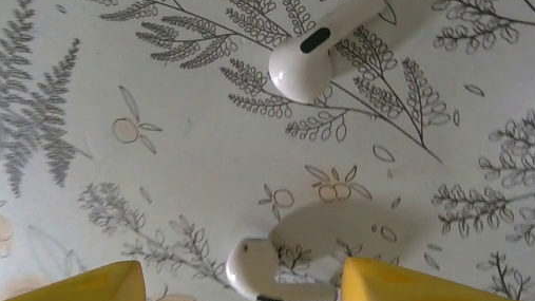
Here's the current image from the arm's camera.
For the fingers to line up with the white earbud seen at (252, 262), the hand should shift 0.3cm to the right.
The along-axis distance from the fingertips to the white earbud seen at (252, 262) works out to 2.0cm.
